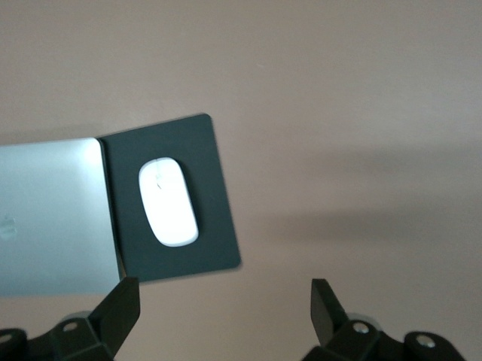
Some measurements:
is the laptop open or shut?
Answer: the laptop is shut.
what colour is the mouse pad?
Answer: it's a dark, blackish green-grey.
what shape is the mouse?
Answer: a long rounded oval
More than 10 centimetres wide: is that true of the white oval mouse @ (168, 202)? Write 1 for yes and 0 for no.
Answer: 0
